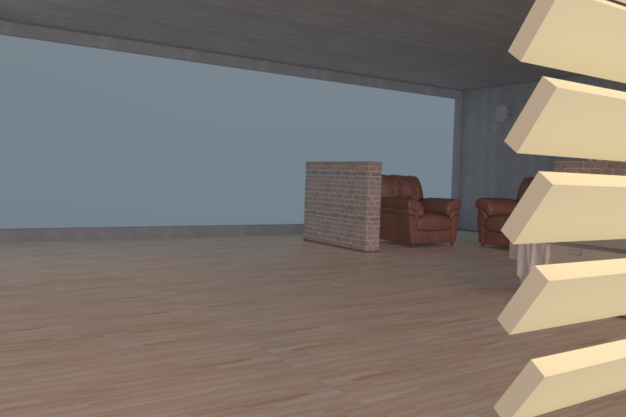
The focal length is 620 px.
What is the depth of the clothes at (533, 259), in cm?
440.1
